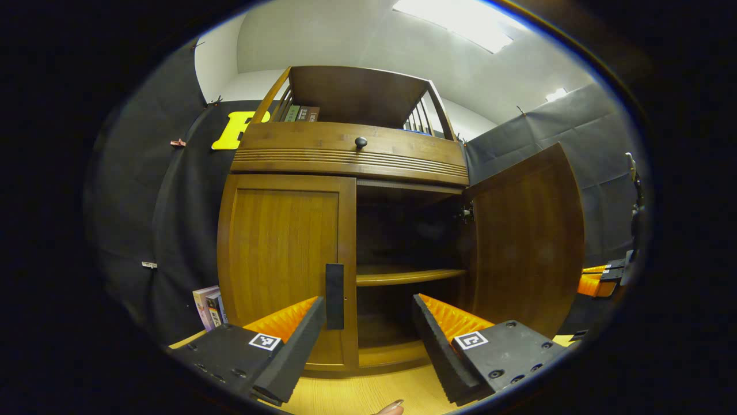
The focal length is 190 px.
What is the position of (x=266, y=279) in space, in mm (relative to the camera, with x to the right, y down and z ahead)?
(-189, 148, 287)

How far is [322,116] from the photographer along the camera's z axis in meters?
0.81

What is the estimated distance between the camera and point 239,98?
1061 mm

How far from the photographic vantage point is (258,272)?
0.29 m

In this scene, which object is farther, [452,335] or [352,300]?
[352,300]

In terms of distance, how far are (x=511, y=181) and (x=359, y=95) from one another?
0.73 m

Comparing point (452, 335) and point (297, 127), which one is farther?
point (297, 127)

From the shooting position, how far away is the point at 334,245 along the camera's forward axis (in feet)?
1.08

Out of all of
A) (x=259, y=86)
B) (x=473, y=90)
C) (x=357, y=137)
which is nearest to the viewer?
(x=357, y=137)

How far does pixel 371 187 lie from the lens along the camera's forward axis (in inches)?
15.52

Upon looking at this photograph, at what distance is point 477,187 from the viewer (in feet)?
1.22

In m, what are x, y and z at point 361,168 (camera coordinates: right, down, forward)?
(-0.010, -0.096, 0.369)

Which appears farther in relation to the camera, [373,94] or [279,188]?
[373,94]

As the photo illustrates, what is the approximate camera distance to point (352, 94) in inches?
26.58

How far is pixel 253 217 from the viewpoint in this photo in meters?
0.30

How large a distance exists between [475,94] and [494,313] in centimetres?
260.1

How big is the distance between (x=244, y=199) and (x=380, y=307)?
67.0 centimetres

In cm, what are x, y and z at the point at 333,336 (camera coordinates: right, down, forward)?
(-6.7, 28.9, 28.5)

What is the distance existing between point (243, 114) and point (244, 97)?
2.410 ft

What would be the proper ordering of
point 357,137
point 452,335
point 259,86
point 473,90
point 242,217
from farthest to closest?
1. point 473,90
2. point 259,86
3. point 357,137
4. point 242,217
5. point 452,335

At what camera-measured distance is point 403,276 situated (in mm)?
372

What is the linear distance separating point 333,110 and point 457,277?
0.94 m

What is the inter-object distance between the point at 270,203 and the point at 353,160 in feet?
0.64
